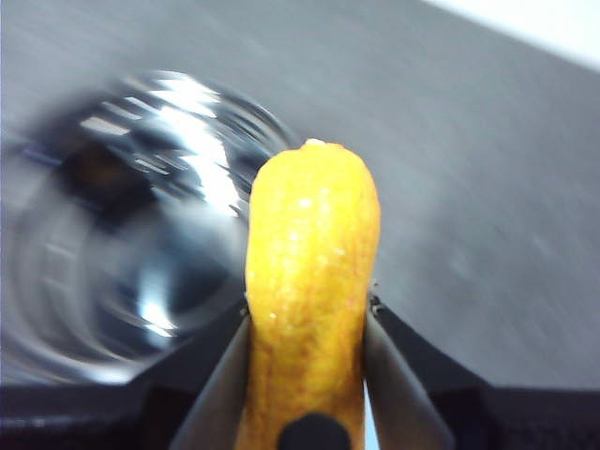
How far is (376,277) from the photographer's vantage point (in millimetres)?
411

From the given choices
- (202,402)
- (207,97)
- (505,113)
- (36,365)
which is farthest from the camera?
(505,113)

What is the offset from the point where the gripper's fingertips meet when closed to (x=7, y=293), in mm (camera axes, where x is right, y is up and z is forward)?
(-191, -19, 136)

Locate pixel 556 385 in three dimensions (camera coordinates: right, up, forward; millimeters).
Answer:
(220, -144, 375)

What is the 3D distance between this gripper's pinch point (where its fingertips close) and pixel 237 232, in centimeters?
25.0

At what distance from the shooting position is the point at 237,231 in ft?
1.235

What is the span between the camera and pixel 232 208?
377 millimetres

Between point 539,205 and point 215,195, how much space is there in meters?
0.332

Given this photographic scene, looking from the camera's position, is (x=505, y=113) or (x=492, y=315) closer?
(x=492, y=315)

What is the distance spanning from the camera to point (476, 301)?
0.404 m

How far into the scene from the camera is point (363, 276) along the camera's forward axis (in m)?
0.109

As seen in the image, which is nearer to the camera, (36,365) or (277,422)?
(277,422)

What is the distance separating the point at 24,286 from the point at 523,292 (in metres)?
0.417

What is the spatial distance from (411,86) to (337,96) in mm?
90

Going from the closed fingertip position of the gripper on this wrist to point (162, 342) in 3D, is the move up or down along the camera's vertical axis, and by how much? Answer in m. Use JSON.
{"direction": "down", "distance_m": 0.062}

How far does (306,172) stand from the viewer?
10.9 cm

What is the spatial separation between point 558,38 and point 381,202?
32.1cm

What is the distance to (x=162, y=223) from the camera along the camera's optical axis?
381 millimetres

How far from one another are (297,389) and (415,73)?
19.15 inches

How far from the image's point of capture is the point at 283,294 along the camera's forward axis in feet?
0.330

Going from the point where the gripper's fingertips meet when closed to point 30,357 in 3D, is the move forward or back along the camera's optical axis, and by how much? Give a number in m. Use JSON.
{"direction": "forward", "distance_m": 0.114}

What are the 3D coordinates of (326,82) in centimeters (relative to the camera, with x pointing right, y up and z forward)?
(2.3, 17.0, 50.7)

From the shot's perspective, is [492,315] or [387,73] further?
[387,73]

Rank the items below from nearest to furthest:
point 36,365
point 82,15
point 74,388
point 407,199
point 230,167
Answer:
point 74,388
point 36,365
point 230,167
point 407,199
point 82,15

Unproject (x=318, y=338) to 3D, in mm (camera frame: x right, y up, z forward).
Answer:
(3, -28, 102)

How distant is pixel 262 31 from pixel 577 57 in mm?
397

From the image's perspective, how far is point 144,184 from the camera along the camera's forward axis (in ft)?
1.200
